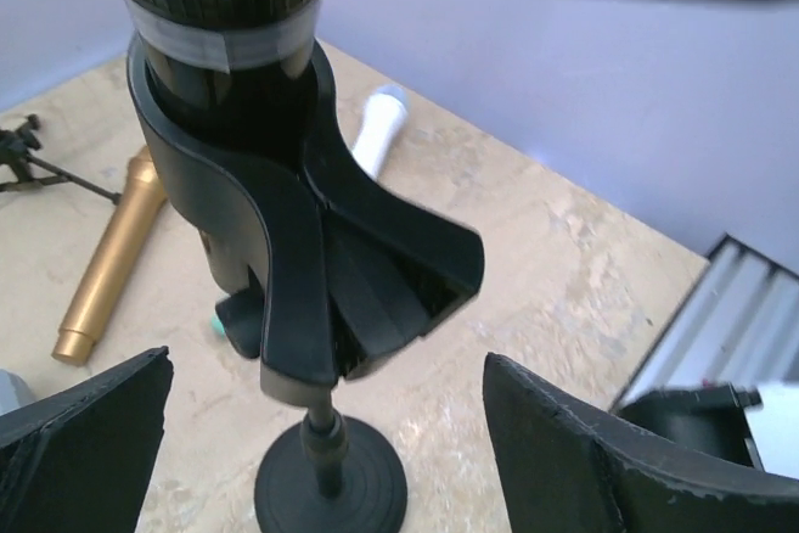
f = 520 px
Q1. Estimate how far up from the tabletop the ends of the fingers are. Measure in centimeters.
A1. The tool tip's height over the tabletop is 26.4 centimetres.

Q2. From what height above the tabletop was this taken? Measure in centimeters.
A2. The lens's height over the tabletop is 40.0 centimetres.

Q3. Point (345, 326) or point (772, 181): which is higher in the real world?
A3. The one that's higher is point (345, 326).

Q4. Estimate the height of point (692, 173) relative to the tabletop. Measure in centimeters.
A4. Relative to the tabletop, the height of point (692, 173) is 5.0 centimetres.

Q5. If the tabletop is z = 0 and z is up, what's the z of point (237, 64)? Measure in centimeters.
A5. Measured up from the tabletop, point (237, 64) is at 34.7 centimetres.

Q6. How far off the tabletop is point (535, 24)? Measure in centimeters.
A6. Relative to the tabletop, the height of point (535, 24) is 11.7 centimetres.

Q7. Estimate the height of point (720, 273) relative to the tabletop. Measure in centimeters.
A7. Point (720, 273) is 0.0 centimetres above the tabletop.

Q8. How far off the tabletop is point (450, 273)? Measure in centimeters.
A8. Point (450, 273) is 31.1 centimetres above the tabletop.

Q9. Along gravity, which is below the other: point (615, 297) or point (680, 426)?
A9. Of point (615, 297) and point (680, 426), point (615, 297) is lower.

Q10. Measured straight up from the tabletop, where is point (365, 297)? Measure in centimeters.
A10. Point (365, 297) is 30.7 centimetres above the tabletop.

